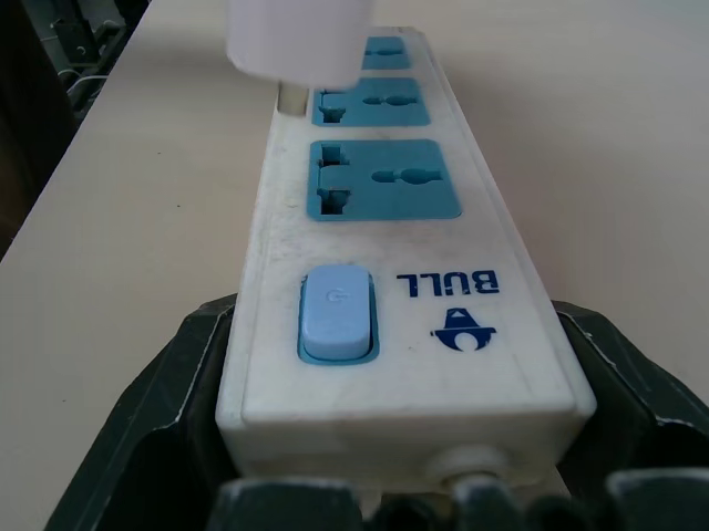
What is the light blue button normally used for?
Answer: It is normally used to switch the power on or off.
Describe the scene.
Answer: A white power strip with blue sockets and a light blue switch lies on a pale tabletop, between the dark jaws of a gripper. A white object, only partly in view, is at the top edge and hides part of the strip. Some dark items and thin cables can be seen past the table's edge at the upper left.
What is the true 3D distance from the power strip at (x=389, y=266) to point (x=399, y=219)?
Answer: 0.5 inches.
Camera-to-point (x=185, y=360) range?
Answer: 2.6 inches.
Q: distance between point (x=278, y=341) and point (x=326, y=312)?
Answer: 0.3 inches.
What depth would a depth sensor at the camera report for the power strip at (x=389, y=266)?
Answer: 3.0 inches.
